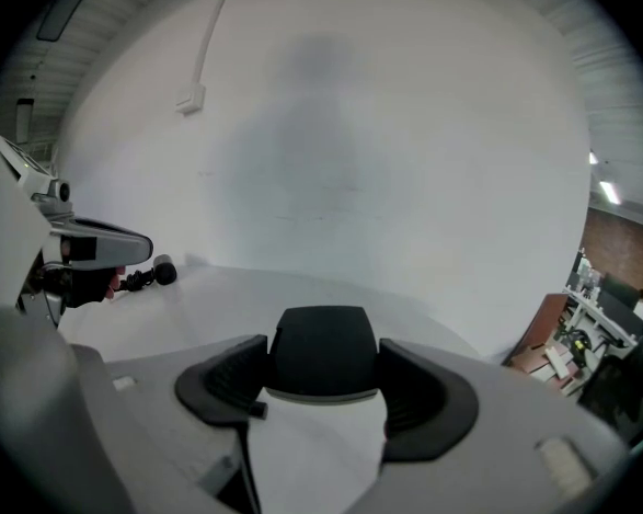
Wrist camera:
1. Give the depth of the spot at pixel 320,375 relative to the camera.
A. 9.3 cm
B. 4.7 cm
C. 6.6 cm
A
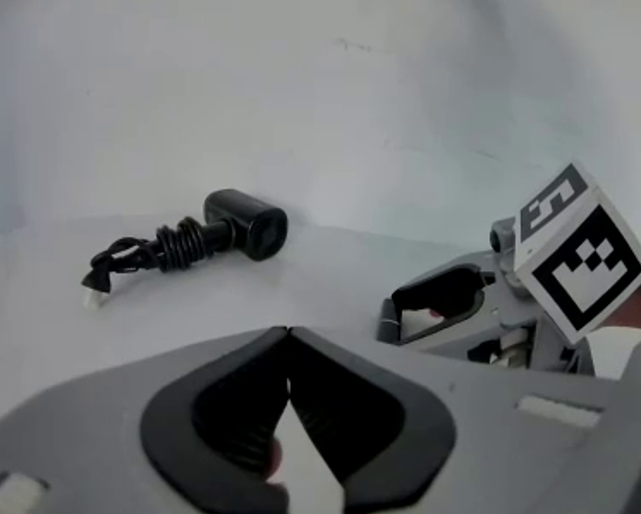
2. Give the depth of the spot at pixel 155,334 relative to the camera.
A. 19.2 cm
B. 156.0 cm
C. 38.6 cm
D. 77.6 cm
A
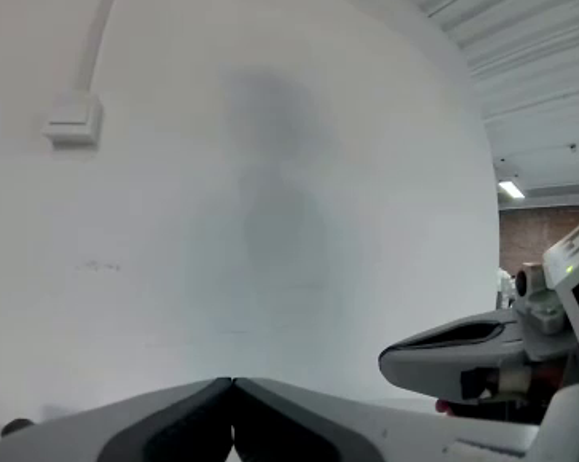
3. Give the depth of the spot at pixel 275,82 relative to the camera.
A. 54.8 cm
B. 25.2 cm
A
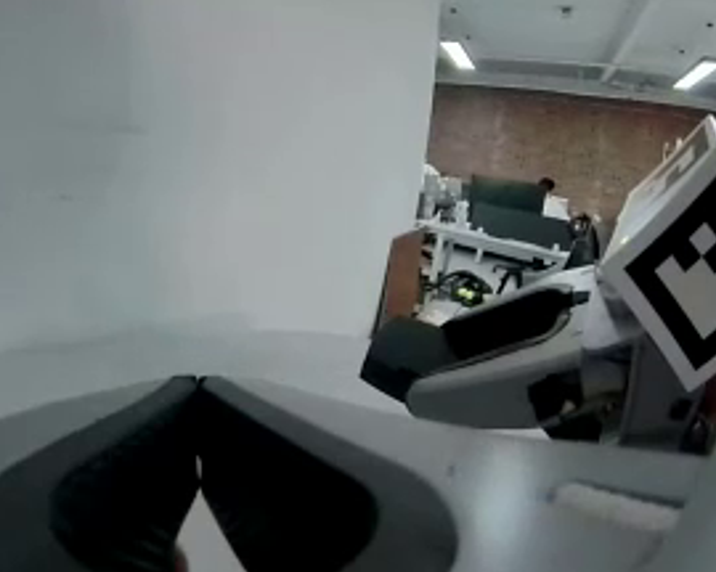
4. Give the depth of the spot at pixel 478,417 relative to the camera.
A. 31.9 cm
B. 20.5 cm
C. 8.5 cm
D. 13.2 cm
B
